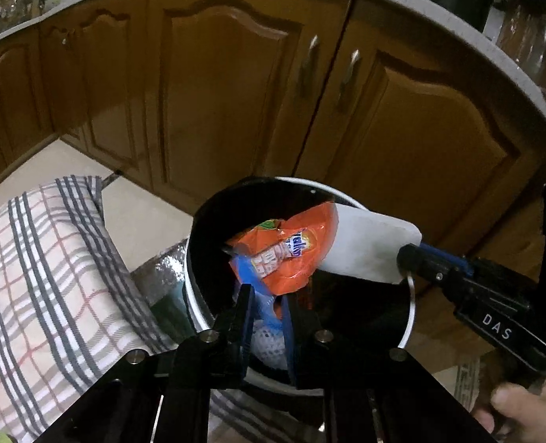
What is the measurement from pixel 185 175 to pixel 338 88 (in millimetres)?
495

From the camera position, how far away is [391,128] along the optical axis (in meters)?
0.37

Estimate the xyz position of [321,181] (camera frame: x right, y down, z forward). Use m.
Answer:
(0.104, -0.085, 0.507)

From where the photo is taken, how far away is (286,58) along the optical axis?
1.175ft

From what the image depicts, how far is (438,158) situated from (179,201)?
0.75m

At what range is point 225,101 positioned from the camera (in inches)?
18.38

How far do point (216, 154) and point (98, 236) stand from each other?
16.41 inches

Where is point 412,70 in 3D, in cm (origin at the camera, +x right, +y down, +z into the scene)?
(22.5, -24.3, 28.7)

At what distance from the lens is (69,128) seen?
807mm

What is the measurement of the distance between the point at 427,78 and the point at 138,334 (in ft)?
1.58

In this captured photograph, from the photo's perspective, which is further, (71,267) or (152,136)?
(152,136)

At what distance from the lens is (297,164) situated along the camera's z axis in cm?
50.5

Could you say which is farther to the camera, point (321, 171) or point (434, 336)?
point (434, 336)

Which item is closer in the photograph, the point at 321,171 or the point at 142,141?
the point at 321,171

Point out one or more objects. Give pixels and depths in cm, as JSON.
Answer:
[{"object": "bin", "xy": [407, 324], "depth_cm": 16.7}]

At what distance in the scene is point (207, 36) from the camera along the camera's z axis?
371 millimetres

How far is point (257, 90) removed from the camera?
1.389 ft

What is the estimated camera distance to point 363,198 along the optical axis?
488 mm
